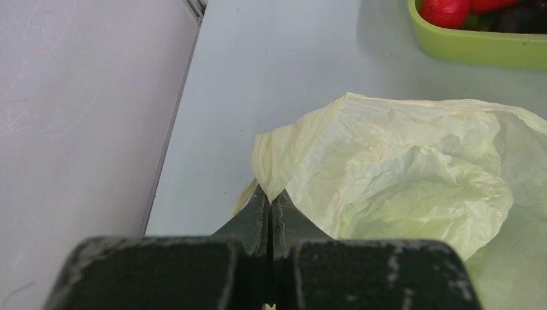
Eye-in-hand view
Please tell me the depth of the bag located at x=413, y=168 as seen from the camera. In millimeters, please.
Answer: Around 291 mm.
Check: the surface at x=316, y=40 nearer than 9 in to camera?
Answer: No.
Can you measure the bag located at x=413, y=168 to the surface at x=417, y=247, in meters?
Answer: My estimate is 0.287 m.
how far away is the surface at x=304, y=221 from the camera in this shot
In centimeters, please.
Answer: It's about 9.4 cm away.
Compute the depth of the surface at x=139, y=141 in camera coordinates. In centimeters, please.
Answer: About 50.6 cm from the camera.
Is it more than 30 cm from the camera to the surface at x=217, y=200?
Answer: Yes.
